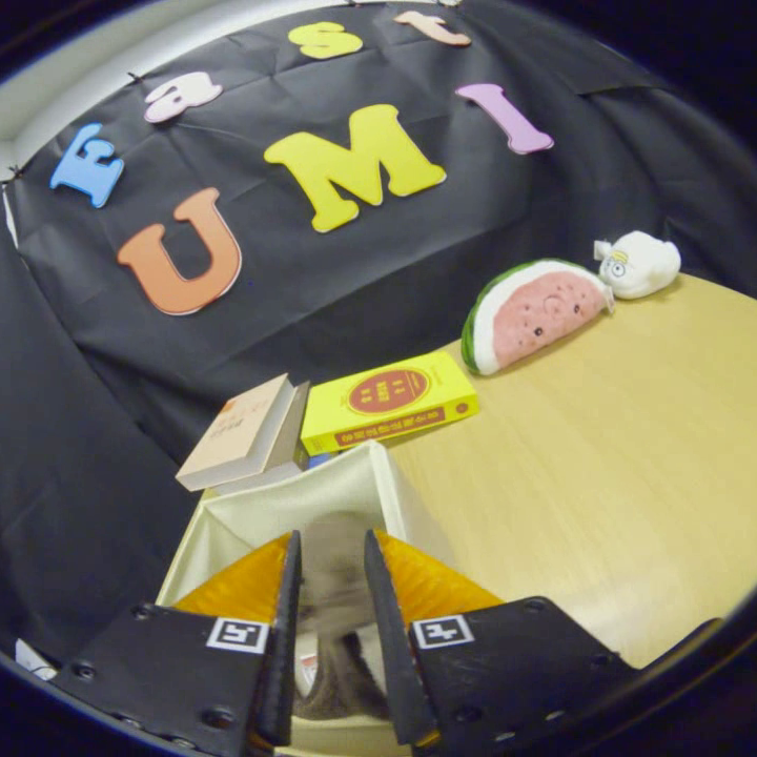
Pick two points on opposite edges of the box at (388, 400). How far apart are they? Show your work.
True span ~ 26.8 cm
Edge pixels: (303, 423), (468, 380)
Span in pixels = sqrt((468 - 303)**2 + (423 - 380)**2) = 171 px
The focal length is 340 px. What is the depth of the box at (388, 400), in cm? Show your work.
Depth = focal length * true span / span in pixels = 340 * 26.8 / 171 = 53.3 cm
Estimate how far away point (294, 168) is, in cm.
64.1
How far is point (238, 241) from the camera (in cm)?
72.6
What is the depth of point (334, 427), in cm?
49.5
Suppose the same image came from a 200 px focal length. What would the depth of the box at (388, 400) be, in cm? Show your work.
Depth = focal length * true span / span in pixels = 200 * 26.8 / 171 = 31.3 cm
